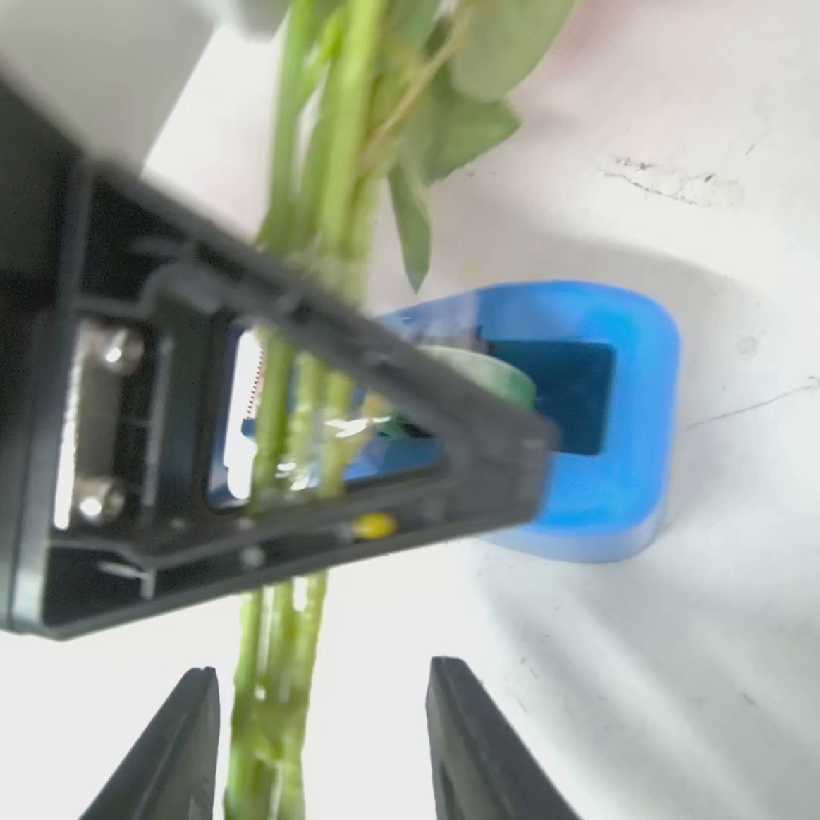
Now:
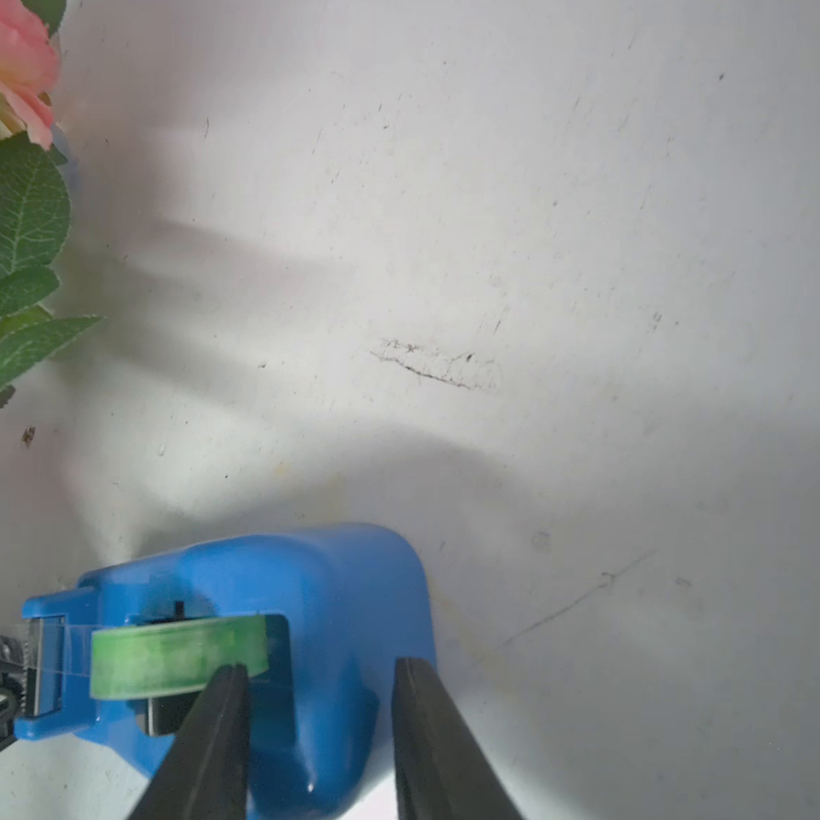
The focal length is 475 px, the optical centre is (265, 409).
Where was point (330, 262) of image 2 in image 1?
[568, 83]
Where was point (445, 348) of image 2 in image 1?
[683, 168]
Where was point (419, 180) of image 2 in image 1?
[692, 8]
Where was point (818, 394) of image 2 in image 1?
out of view
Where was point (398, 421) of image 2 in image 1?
[613, 232]
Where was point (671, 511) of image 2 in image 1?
out of view
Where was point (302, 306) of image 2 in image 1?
[527, 122]
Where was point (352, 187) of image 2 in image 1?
[610, 12]
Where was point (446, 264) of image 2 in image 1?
[705, 90]
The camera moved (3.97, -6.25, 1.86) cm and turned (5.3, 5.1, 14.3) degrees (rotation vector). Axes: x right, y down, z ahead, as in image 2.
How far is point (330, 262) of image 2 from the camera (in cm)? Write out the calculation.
Match in image 1: (568, 83)
Lens distortion: small, but non-square pixels can throw off triangulation
Depth ~ 16.1 cm
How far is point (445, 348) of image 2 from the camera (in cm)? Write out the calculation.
Match in image 1: (683, 168)
Lens distortion: small, but non-square pixels can throw off triangulation
Depth ~ 13.6 cm
